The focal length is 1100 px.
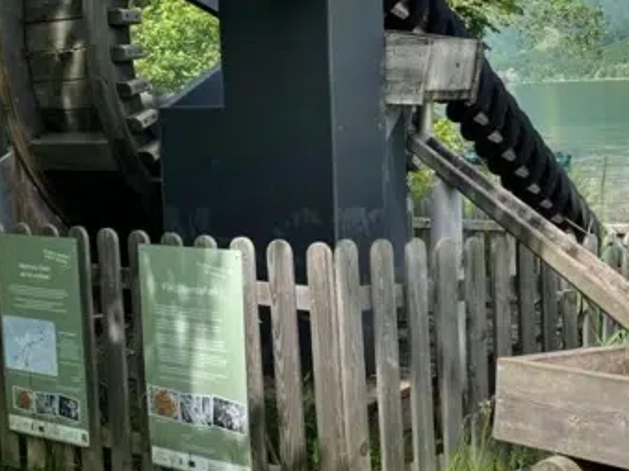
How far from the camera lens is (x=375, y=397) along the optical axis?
518 centimetres

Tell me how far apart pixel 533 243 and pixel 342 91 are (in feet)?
4.14

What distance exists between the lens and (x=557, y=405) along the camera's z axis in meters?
3.76

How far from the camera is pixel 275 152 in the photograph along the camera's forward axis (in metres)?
5.83

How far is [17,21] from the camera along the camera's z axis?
7.10 meters

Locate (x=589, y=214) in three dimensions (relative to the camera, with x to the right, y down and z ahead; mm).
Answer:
(2260, -174, 8948)

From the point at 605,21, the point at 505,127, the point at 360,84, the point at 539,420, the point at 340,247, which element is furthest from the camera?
the point at 605,21

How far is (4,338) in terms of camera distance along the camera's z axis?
5970 mm

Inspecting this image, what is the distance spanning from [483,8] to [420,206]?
1469 centimetres

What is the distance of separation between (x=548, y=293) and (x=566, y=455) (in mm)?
2156

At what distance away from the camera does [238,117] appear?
5.96 m

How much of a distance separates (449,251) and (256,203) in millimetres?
1356

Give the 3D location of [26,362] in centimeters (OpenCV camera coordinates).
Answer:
(-149, 66, 589)

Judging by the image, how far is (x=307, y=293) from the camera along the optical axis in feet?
15.9

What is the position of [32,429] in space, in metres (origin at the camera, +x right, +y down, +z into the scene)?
(-1.46, 1.00, 5.88)

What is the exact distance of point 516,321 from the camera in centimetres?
570

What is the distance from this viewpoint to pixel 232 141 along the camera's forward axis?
6014 mm

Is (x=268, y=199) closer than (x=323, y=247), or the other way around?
(x=323, y=247)

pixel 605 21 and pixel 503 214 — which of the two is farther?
pixel 605 21

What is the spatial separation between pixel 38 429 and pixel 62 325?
23.2 inches

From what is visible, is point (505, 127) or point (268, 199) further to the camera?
point (505, 127)

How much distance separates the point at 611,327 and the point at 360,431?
242cm

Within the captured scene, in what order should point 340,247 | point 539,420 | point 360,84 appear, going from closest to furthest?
point 539,420, point 340,247, point 360,84
